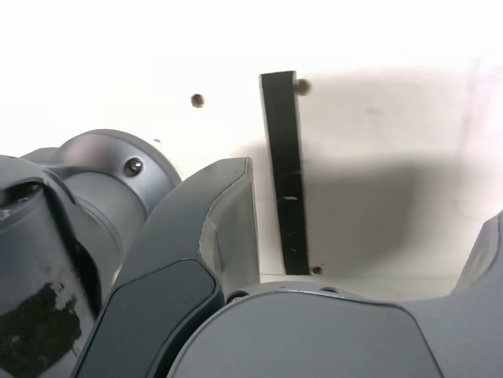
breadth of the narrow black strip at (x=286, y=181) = 0.018 m
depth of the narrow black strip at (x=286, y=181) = 0.204 m
